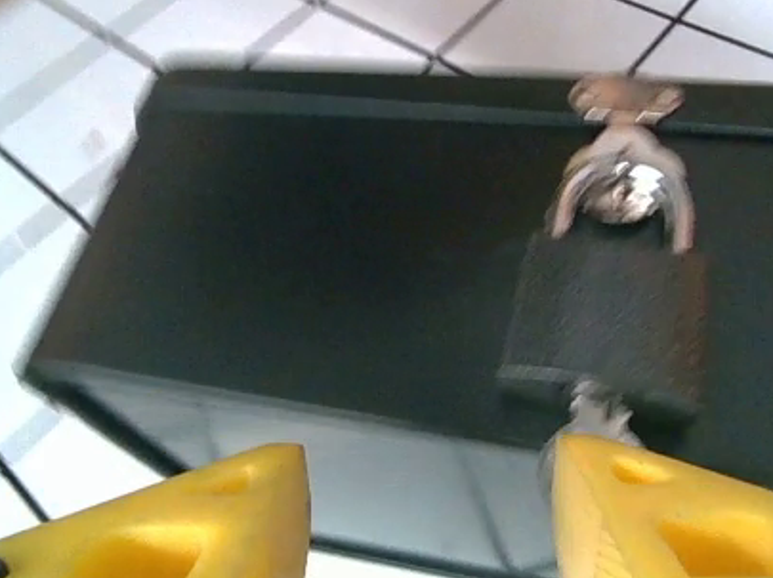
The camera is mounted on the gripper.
In the tool frame, the up-or-down offset from the tool line to the small silvery fitting @ [625, 100] is 0.02 m up.
To center on the small silvery fitting @ [625, 100], the arm must translate right.
Ignoring sideways offset, the key @ [590, 405] is ahead of the fingertips along the gripper's axis by 0.03 m.
Projected onto the approach axis, the distance from the fingertips to the padlock @ [602, 319] comes to 0.03 m.
The horizontal offset in the image from the tool tip to the padlock @ [602, 319] is 0.03 m to the right.
From the lens, the small silvery fitting @ [625, 100] is about 0.16 m away.
